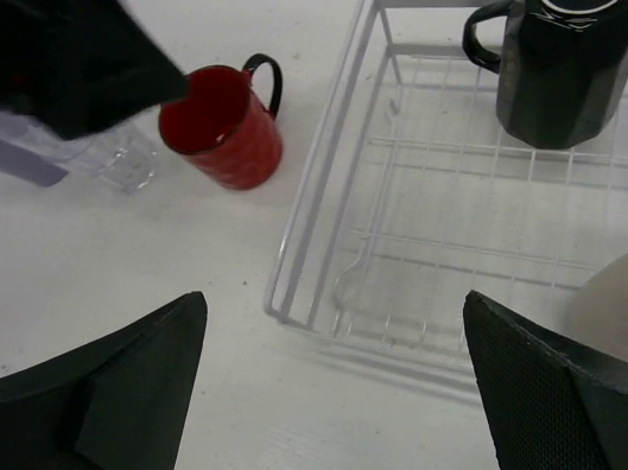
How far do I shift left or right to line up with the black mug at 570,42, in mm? 129 millimeters to the right
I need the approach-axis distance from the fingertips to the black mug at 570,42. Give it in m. 0.162 meters
